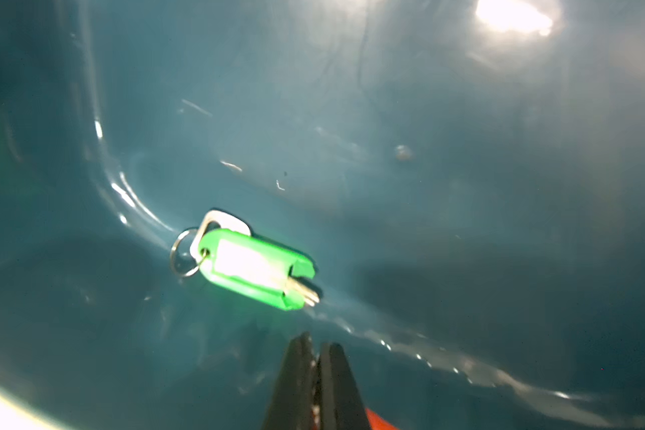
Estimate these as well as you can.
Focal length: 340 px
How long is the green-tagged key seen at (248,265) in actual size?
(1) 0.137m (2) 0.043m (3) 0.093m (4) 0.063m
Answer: (2)
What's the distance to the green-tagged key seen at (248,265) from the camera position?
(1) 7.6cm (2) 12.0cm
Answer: (2)
